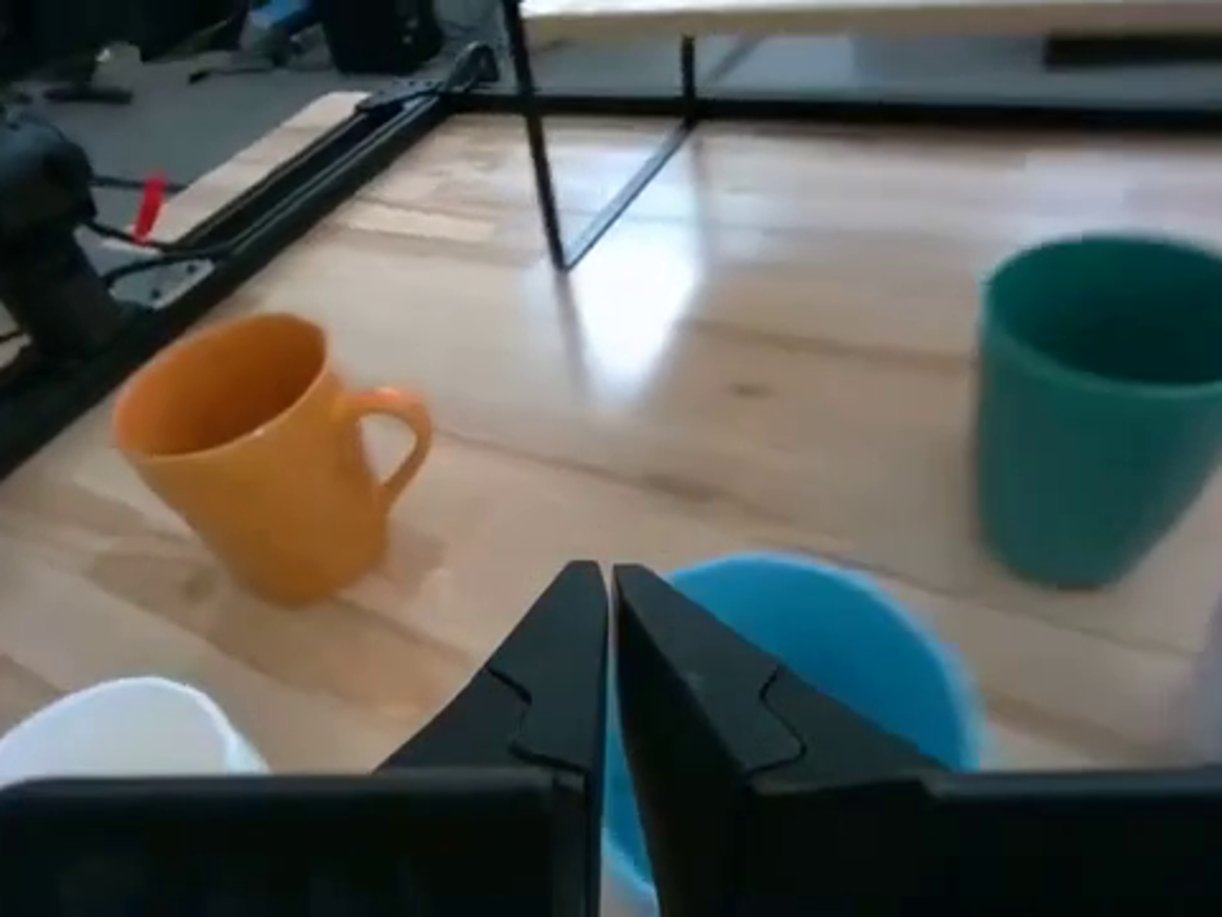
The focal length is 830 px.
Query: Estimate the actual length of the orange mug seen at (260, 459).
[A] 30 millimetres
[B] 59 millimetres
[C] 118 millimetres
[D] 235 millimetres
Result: C
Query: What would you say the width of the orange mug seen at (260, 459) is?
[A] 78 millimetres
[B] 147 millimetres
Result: A
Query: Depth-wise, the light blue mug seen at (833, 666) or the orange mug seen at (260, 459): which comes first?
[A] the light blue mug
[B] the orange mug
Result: A
